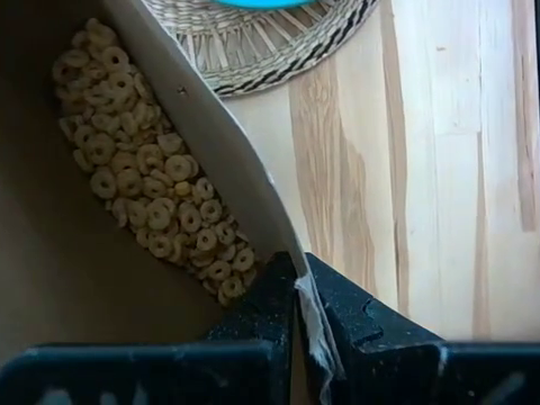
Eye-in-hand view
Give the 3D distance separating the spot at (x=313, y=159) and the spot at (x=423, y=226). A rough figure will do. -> Roughly 0.12 m.
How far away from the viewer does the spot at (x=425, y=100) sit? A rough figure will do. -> Its depth is about 0.34 m.
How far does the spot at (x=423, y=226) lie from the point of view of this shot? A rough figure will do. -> Its depth is about 0.35 m.
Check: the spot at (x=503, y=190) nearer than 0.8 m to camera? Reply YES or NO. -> YES.
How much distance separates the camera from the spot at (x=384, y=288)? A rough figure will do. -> 0.35 m from the camera.
